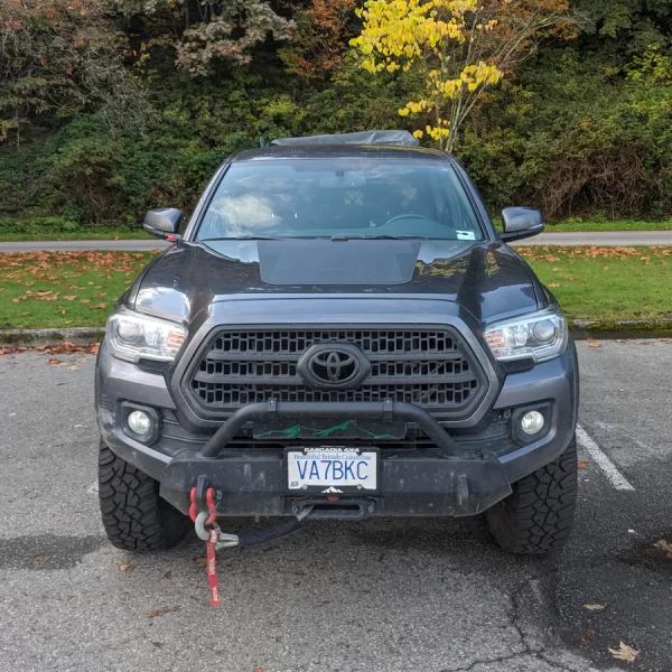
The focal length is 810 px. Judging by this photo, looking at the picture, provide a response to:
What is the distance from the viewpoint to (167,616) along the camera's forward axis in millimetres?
3137

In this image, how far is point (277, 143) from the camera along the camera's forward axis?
639 centimetres

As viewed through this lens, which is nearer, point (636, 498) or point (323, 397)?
point (323, 397)

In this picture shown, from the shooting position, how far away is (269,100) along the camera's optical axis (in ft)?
77.0

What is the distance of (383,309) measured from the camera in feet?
9.75

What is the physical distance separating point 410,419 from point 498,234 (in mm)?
1904

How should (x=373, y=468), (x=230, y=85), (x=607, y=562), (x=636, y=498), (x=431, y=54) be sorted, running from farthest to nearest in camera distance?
(x=230, y=85) → (x=431, y=54) → (x=636, y=498) → (x=607, y=562) → (x=373, y=468)

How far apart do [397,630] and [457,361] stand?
40.8 inches

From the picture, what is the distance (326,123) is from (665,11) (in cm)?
1177

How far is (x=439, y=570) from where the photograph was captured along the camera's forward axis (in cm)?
351

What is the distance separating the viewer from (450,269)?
3.40m

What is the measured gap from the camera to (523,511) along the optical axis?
3.40 metres

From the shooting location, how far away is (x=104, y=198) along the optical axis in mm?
21109

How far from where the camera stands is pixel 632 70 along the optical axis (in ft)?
82.4

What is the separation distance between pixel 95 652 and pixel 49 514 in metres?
1.36

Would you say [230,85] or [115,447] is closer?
[115,447]

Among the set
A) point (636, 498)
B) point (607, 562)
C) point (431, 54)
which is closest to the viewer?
point (607, 562)

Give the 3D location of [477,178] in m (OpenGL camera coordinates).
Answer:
(3.86, 4.28, -22.08)

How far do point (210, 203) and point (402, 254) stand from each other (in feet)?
4.61

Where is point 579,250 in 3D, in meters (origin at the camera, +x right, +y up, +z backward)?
(4.04, 1.42, -13.47)

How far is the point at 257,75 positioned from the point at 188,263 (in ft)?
69.9

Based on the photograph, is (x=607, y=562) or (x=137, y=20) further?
(x=137, y=20)

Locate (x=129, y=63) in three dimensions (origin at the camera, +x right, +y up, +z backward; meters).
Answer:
(-6.21, 8.19, -24.38)
